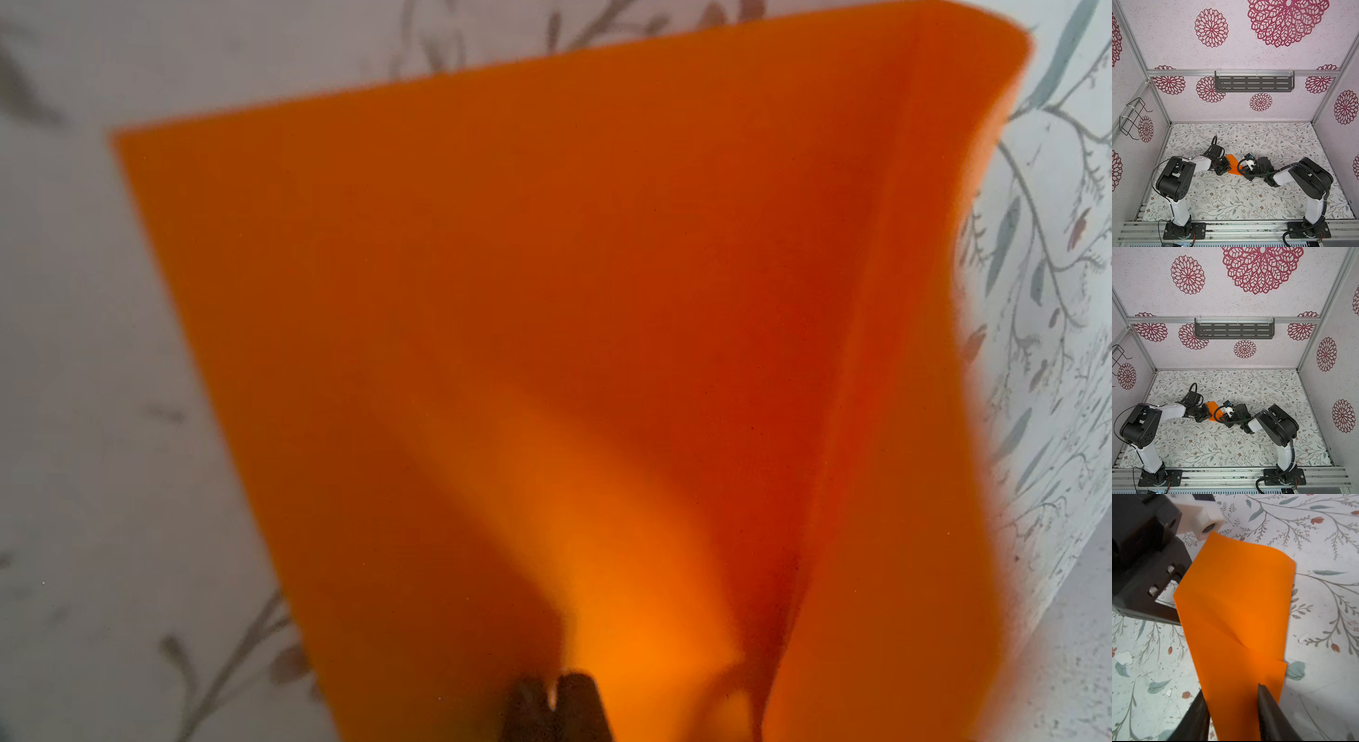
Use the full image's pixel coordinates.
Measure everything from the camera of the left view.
Prompt: What is the two-direction offset between the gripper axis and the sheet @ (x=540, y=330)? Tell me briefly.
Response: Slide 0.1 cm left and 5.9 cm up.

